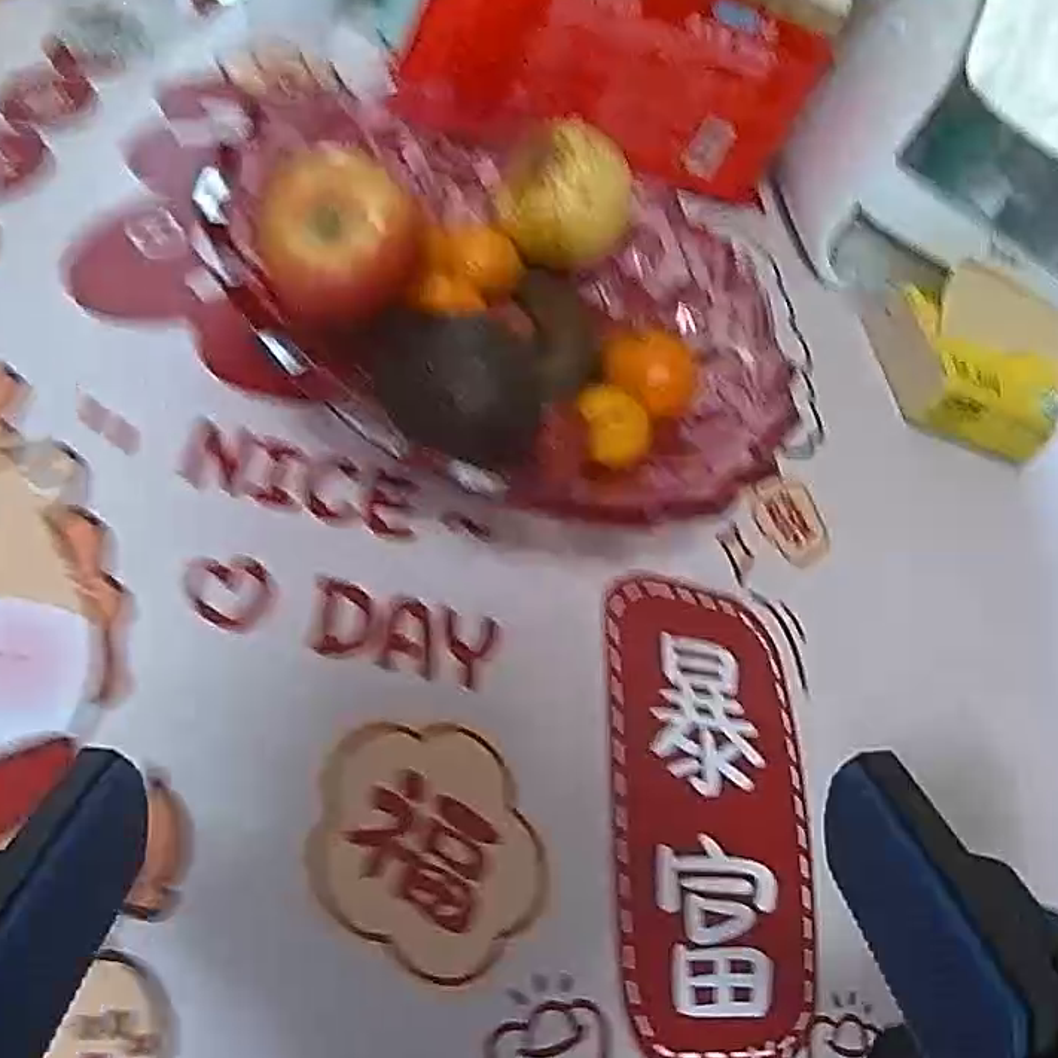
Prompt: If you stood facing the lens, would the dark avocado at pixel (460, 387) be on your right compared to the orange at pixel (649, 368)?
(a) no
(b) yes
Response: b

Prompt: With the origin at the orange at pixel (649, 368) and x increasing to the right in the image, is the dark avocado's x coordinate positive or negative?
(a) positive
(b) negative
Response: b

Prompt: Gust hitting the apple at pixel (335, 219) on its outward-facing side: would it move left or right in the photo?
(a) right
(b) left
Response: a

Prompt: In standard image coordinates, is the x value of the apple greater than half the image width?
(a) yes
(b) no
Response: b

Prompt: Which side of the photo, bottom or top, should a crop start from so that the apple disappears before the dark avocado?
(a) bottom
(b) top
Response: b

